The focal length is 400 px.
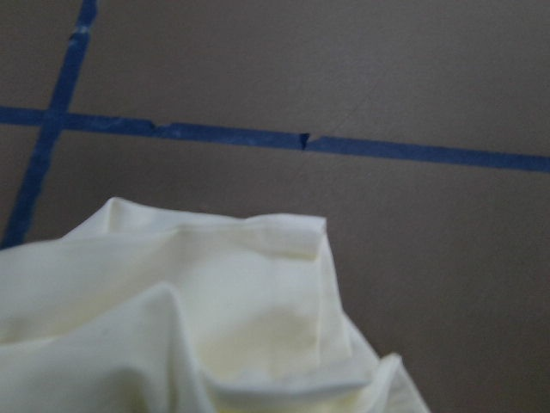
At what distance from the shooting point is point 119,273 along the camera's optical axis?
0.163m

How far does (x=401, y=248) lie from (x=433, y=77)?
115mm

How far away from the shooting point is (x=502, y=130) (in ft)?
0.755

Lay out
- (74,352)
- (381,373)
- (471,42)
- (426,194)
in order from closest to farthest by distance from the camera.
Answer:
(74,352) → (381,373) → (426,194) → (471,42)

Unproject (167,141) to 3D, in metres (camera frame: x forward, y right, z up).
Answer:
(0.202, -0.055, 0.032)

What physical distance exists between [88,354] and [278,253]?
8.4 cm

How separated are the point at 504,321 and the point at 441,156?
8.9 cm

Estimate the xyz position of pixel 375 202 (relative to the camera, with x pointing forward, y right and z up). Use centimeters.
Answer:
(20.1, 5.1, 0.1)

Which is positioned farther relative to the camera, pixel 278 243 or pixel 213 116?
pixel 213 116

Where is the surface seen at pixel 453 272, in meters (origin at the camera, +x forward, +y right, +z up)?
(0.192, 0.086, -0.032)

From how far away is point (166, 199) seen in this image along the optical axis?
0.189 metres

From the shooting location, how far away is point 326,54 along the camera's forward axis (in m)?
0.238

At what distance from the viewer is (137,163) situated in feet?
0.638

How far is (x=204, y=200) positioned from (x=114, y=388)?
0.285 ft

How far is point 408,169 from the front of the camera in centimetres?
21.2

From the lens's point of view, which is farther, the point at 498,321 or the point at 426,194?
the point at 426,194

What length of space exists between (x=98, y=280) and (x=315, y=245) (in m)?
0.094

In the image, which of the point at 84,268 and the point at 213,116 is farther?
the point at 213,116

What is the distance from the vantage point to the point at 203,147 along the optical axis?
20.2 centimetres

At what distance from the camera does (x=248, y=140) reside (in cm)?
20.7

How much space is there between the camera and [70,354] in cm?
14.6

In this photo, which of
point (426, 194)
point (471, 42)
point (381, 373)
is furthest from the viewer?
point (471, 42)

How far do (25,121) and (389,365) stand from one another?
0.678 ft
